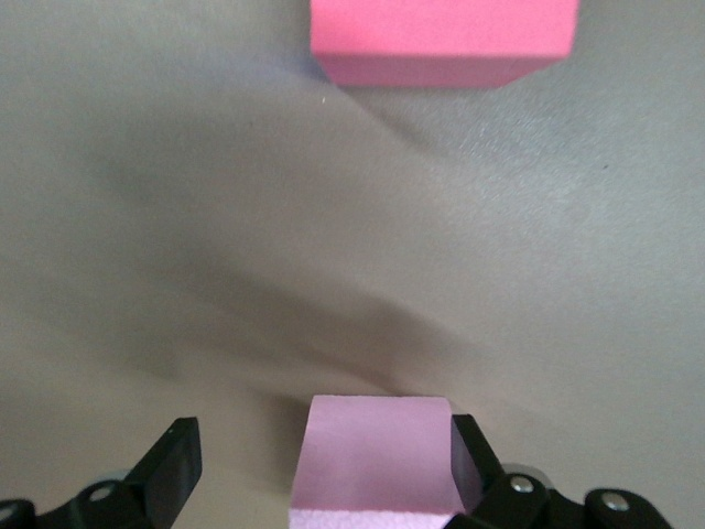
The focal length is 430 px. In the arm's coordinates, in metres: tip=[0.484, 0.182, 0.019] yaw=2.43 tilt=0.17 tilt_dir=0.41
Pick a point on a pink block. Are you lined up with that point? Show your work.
Pink block: at (372, 43)
Where the gripper would land: (327, 421)
Error right in the picture ≈ 0.018 m
Error up in the picture ≈ 0.124 m
Picture right, in the arm's axes = (cos(yaw), sin(yaw)) = (cos(2.43), sin(2.43)) = (-0.757, 0.653)
Picture up, in the arm's axes = (-sin(yaw), cos(yaw)) = (-0.653, -0.757)
Move = error right × picture right + error up × picture up = 0.018 × (-0.757, 0.653) + 0.124 × (-0.653, -0.757) = (-0.095, -0.082) m
Target = tip + move = (0.484, 0.182) + (-0.095, -0.082) = (0.389, 0.100) m
Distance to move = √((-0.095)² + (-0.082)²) = 0.125 m
Lined up (within 0.02 m)? 0.125 ≥ 0.02, so no
